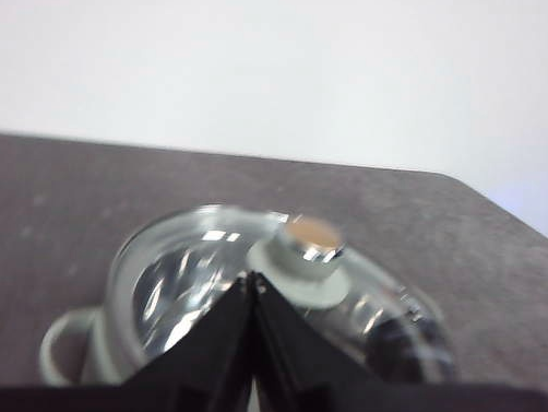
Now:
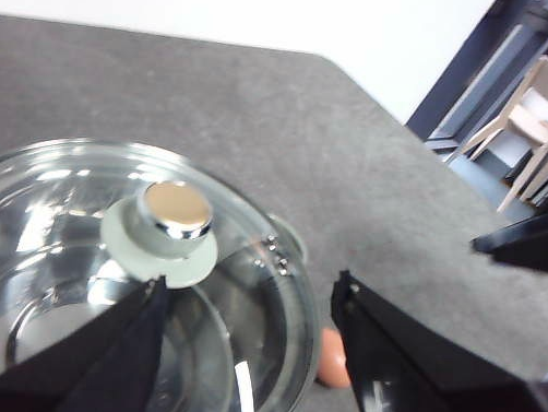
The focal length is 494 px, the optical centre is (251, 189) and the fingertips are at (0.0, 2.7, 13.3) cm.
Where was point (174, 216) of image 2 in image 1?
[310, 240]
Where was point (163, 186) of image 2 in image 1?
[299, 224]
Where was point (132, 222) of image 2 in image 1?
[274, 252]
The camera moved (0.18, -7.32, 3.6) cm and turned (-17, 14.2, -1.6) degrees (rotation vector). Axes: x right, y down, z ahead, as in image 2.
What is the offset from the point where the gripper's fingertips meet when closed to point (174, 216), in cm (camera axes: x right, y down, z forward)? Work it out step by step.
Same point in image 1: (310, 240)
Lens distortion: small
Without the rotation = (310, 240) rotated by (17, -14.2, 1.6) degrees = (187, 91)
Shift in y = 91 − 216 = -125 px
Pixels from centre = 91 − 189 = -98 px
Depth = (focal length × move down − pixels from centre × move ahead) / shift = (494 × (-7.32) − (-98) × 3.6) / (-125) = (-3616.08 − (-352.8)) / (-125) = -3263.28 / (-125) = 26.1 cm
Right of the camera = (x − centre x) × depth / focal length = (174 − 251) × 26.1 / 494 = -4.1 cm
Down from the camera = (y − centre y) × depth / focal length = (216 − 189) × 26.1 / 494 = 1.4 cm
From the fingertips = (right, down, depth) − fingertips = (-4.1, 1.4, 26.1) − (0.0, 2.7, 13.3) = (-4.1, -1.3, 12.8) cm
Would the fingertips close on that exact spot? no
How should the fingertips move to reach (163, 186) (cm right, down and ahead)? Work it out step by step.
Same point in image 1: (299, 224)
Lens distortion: small
Without the rotation = (299, 224) rotated by (17, -14.2, 1.6) degrees = (176, 74)
Shift in y = 74 − 186 = -112 px
Pixels from centre = 74 − 189 = -115 px
Depth = (focal length × move down − pixels from centre × move ahead) / shift = (494 × (-7.32) − (-115) × 3.6) / (-112) = (-3616.08 − (-414)) / (-112) = -3202.08 / (-112) = 28.6 cm
Right of the camera = (x − centre x) × depth / focal length = (163 − 251) × 28.6 / 494 = -5.1 cm
Down from the camera = (y − centre y) × depth / focal length = (186 − 189) × 28.6 / 494 = -0.2 cm
From the fingertips = (right, down, depth) − fingertips = (-5.1, -0.2, 28.6) − (0.0, 2.7, 13.3) = (-5.1, -2.9, 15.3) cm
Would the fingertips close on that exact spot? no
